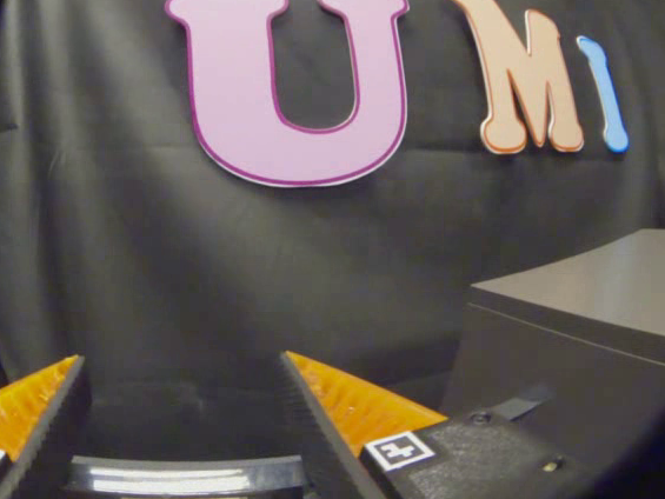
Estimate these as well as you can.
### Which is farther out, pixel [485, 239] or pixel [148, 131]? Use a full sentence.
Looking at pixel [485, 239] and pixel [148, 131], the one further back is pixel [485, 239].

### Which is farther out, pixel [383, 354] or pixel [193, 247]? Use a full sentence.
Looking at pixel [383, 354] and pixel [193, 247], the one further back is pixel [383, 354].

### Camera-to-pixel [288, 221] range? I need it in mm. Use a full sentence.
The range from the camera to pixel [288, 221] is 457 mm.

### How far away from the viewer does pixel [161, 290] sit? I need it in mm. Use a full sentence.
Pixel [161, 290] lies at roughly 426 mm from the camera.

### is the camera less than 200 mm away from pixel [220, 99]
No.

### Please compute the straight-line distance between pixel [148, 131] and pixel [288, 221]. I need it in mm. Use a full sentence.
A straight line from pixel [148, 131] to pixel [288, 221] would be 208 mm long.

